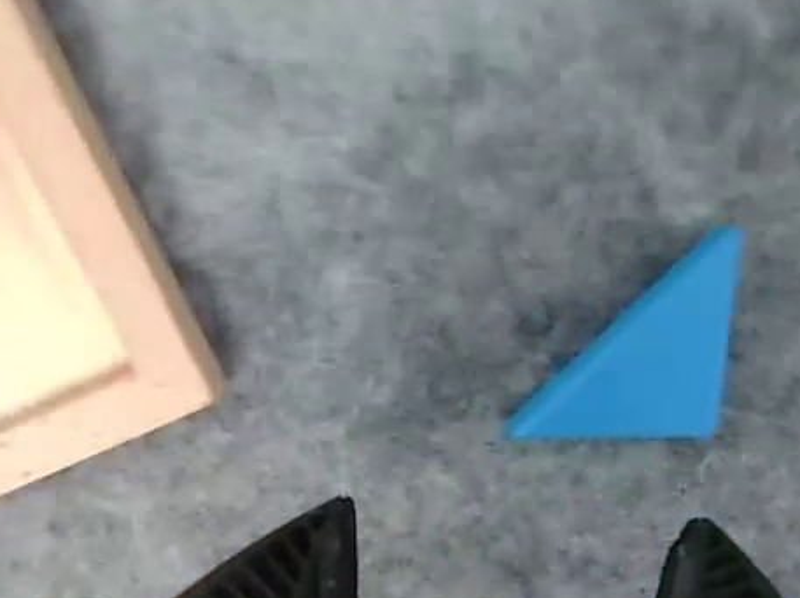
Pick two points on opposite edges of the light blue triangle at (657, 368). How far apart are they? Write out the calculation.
Actual size ≈ 2.5 cm
Edge pixels: (614, 322), (714, 430)
Apparent size = √((714 − 614)² + (430 − 322)²) = 147 px
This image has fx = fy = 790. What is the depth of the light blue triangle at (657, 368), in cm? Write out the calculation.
Distance from the camera = focal length × actual size ÷ apparent size = 790 × 2.5 ÷ 147 = 13.4 cm
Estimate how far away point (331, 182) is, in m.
0.13
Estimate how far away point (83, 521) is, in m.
0.15
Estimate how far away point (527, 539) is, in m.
0.15
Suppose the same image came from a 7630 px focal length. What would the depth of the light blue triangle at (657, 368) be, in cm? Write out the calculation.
Distance from the camera = focal length × actual size ÷ apparent size = 7630 × 2.5 ÷ 147 = 129.8 cm
